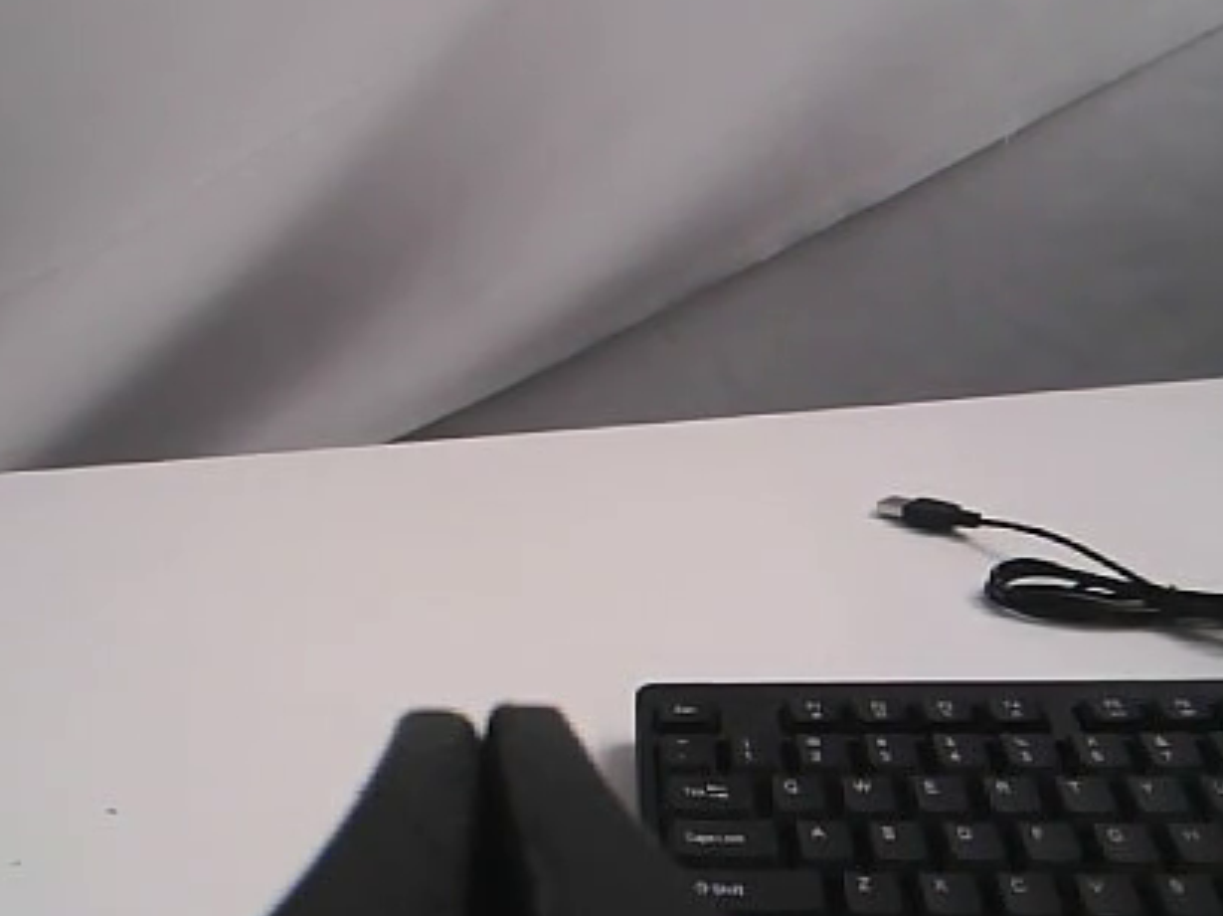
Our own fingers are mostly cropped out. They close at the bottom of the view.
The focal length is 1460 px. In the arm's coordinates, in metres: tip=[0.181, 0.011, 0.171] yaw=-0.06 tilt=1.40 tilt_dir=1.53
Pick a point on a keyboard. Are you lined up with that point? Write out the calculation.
Keyboard: pixel (1009, 833)
Where the gripper would land if it went straight down: below the image
Gap right in the image ~ 0.125 m
Gap up in the image ~ 0.191 m
Image right, in the arm's axes = (cos(yaw), sin(yaw)) = (cos(-0.06), sin(-0.06)) = (0.998, -0.060)
Image up, in the arm's axes = (-sin(yaw), cos(yaw)) = (0.060, 0.998)
Move = gap right * image right + gap up * image up = 0.125 * (0.998, -0.060) + 0.191 * (0.060, 0.998) = (0.136, 0.183) m
Goal = tip + move = (0.181, 0.011) + (0.136, 0.183) = (0.317, 0.194) m
Distance to move = sqrt(0.136**2 + 0.183**2) = 0.228 m
Lined up (within 0.02 m)? 0.228 >= 0.02, so no
